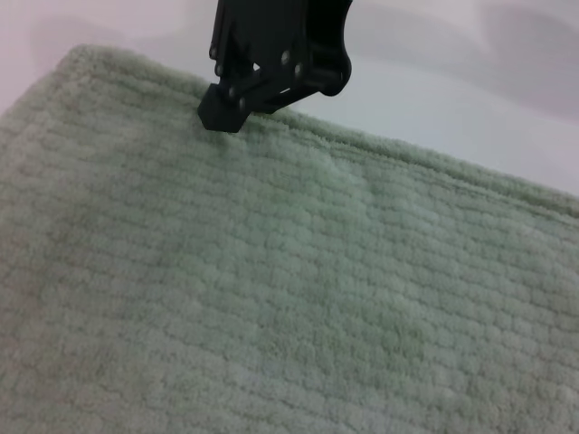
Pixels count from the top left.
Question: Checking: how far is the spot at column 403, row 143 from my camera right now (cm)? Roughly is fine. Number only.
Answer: 30

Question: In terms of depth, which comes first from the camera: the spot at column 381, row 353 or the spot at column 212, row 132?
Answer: spot at column 381, row 353

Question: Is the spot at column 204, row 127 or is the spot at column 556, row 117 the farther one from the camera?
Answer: spot at column 556, row 117

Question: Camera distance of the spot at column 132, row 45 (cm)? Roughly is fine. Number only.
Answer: 33

